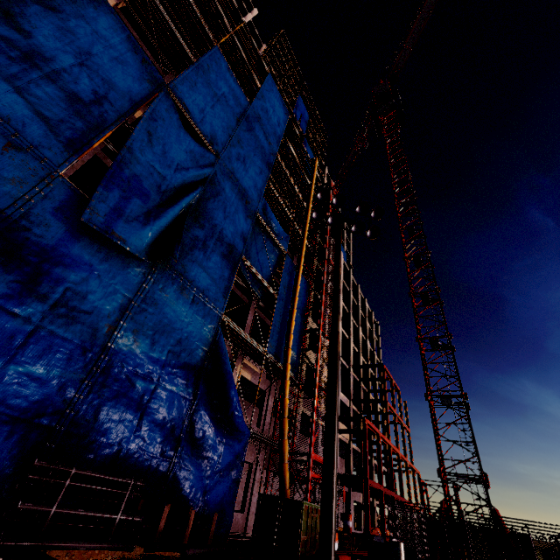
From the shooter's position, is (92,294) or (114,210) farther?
(114,210)

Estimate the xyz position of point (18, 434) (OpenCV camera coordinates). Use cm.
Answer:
(-606, 358, 650)

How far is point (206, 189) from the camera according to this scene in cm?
1427

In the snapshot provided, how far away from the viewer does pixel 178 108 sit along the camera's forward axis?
14.2 metres

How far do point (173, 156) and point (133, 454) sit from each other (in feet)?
37.6

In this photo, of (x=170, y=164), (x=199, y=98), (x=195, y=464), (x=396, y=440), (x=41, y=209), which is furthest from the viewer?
(x=396, y=440)

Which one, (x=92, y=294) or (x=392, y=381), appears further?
(x=392, y=381)

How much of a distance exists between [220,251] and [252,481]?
12758 millimetres

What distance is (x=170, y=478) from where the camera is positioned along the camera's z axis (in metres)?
9.41

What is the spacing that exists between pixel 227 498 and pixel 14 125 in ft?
47.4

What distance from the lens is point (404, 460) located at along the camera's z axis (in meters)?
32.4

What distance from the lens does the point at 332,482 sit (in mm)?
6219

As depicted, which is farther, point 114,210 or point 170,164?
point 170,164

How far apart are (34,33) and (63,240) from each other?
6.60m

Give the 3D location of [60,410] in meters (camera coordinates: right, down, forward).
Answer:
(-5.68, 3.39, 7.26)

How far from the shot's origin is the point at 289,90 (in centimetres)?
4400

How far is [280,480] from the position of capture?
12.7 m

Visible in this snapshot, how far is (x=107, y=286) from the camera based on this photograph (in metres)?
8.95

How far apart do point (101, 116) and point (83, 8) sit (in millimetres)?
4271

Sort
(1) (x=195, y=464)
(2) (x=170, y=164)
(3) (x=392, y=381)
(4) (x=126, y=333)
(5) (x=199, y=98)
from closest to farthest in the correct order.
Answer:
(4) (x=126, y=333) → (1) (x=195, y=464) → (2) (x=170, y=164) → (5) (x=199, y=98) → (3) (x=392, y=381)

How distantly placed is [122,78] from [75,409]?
39.8 feet

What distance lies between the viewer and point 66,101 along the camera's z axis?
357 inches

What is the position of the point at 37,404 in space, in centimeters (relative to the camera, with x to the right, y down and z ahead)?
(-597, 307, 688)
